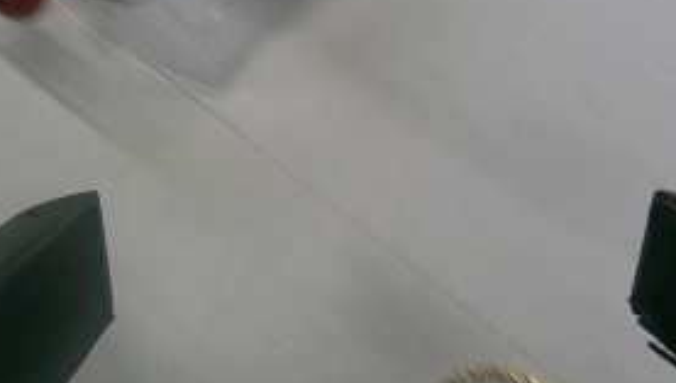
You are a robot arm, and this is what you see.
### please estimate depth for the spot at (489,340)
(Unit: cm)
15.3 cm

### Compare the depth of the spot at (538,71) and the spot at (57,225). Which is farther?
The spot at (538,71)

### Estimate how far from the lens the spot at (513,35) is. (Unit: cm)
19.0 cm

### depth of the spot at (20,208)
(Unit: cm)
16.4 cm

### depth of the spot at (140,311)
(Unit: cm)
15.4 cm

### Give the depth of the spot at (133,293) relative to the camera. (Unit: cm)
15.6 cm

